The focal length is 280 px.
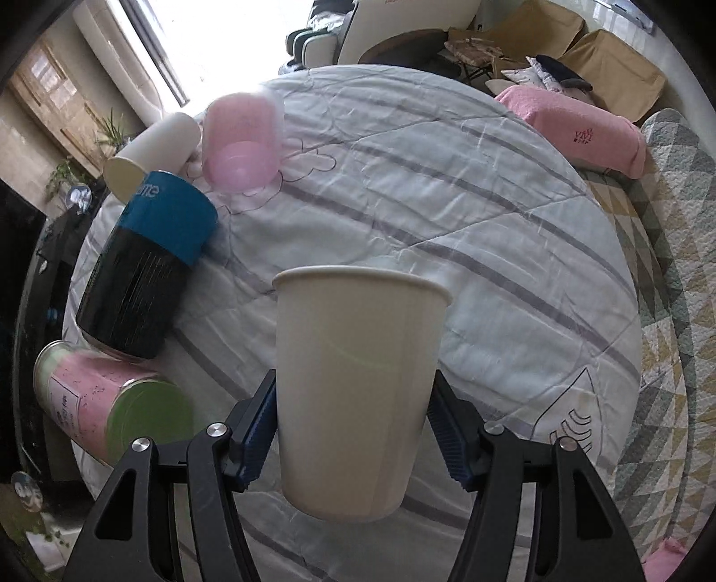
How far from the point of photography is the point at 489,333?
134 mm

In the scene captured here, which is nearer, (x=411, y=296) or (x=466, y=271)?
(x=411, y=296)

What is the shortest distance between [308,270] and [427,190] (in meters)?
0.124

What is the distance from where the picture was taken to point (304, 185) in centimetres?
17.8

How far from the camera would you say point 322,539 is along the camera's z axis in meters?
0.108

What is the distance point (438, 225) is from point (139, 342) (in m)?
0.191

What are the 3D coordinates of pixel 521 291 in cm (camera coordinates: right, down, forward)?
(9.7, -0.9, 13.8)

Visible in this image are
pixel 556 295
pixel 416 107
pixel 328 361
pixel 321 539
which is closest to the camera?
pixel 328 361

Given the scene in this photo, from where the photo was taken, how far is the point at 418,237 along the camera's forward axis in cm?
15.6

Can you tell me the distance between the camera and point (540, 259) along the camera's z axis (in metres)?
0.142

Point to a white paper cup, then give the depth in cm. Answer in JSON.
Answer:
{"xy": [358, 381], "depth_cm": 7.9}

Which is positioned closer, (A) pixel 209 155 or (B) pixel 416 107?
(A) pixel 209 155

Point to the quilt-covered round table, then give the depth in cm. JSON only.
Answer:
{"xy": [492, 251], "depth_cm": 14.8}

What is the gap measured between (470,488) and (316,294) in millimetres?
75

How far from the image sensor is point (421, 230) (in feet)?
0.516

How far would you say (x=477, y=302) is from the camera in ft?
0.457

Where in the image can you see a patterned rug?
[662, 314]

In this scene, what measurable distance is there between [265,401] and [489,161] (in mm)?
213

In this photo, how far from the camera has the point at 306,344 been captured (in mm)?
83

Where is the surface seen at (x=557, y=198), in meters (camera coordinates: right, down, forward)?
(0.155, -0.082, 0.155)
